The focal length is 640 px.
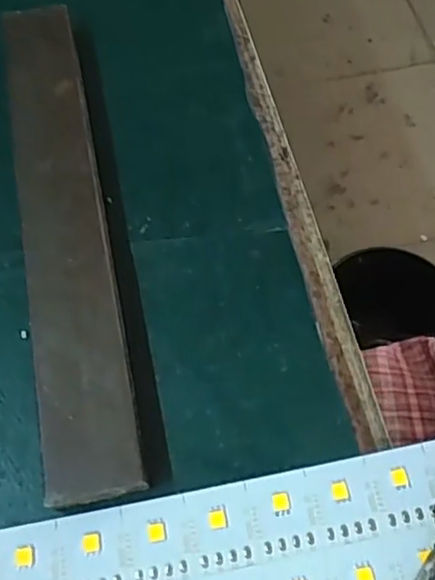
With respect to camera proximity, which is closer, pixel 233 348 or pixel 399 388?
pixel 233 348

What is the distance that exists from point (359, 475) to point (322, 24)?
138.6 cm

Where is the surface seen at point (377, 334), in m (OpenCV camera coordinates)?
(0.246, 0.068, 0.977)

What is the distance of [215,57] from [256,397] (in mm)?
152

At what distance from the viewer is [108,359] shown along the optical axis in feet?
0.679

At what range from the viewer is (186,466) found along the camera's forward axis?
207 millimetres

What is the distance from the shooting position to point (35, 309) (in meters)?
0.215

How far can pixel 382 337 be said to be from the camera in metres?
0.983

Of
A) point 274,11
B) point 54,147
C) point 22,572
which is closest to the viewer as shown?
point 22,572

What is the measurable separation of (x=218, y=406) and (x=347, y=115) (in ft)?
3.818

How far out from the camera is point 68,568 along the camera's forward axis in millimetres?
192

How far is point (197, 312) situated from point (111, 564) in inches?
3.36

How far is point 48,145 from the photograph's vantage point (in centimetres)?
24.1

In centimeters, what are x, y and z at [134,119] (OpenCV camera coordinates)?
(-3.4, -7.1, 26.3)

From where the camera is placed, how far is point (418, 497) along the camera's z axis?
0.652ft

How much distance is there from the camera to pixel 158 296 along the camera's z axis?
0.765ft

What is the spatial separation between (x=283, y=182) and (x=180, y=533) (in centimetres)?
14.9

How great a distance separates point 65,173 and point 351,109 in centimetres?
114.6

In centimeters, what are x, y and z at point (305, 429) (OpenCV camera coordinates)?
(2.9, 4.6, 21.0)

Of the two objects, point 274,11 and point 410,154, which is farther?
point 274,11

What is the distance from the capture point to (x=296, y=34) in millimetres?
1376

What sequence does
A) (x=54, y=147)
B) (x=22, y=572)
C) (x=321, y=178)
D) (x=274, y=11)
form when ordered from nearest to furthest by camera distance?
(x=22, y=572)
(x=54, y=147)
(x=321, y=178)
(x=274, y=11)

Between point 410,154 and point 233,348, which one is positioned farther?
point 410,154
